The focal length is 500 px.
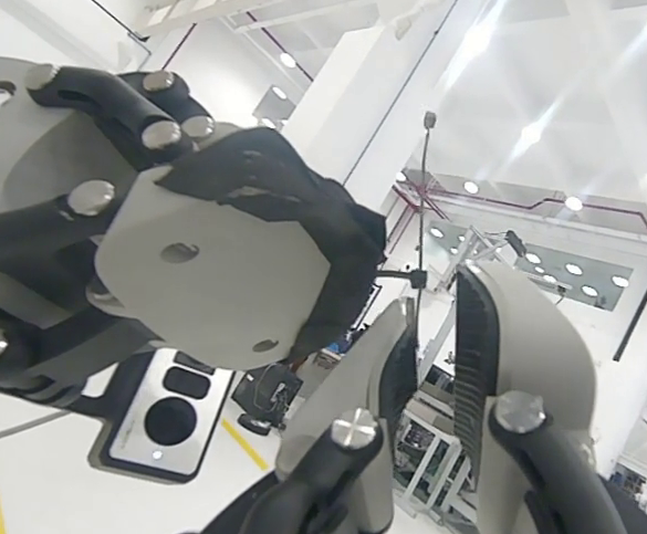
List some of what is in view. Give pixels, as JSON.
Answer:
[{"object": "strap", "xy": [429, 122]}]

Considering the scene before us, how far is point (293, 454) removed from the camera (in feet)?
0.272

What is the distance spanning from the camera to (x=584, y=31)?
393.4 cm

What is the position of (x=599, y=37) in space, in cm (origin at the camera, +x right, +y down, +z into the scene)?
(235.5, -196.2, 386.1)

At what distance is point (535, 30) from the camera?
446.9cm

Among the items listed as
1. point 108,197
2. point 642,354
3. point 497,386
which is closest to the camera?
point 497,386

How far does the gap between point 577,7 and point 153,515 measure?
4533mm

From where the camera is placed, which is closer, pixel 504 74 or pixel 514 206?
pixel 504 74

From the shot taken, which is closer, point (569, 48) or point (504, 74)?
point (569, 48)

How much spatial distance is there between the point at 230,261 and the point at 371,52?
5294 millimetres

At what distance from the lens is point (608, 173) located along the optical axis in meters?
5.235

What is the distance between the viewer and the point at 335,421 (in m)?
0.088

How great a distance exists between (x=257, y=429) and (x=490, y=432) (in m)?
3.681

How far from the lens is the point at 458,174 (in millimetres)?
7162

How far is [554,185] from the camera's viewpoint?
19.500 ft

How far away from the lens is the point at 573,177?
5698mm

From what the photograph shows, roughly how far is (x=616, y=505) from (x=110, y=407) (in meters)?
0.191

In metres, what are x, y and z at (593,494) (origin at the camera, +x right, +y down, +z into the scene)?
(0.040, 0.034, 0.064)
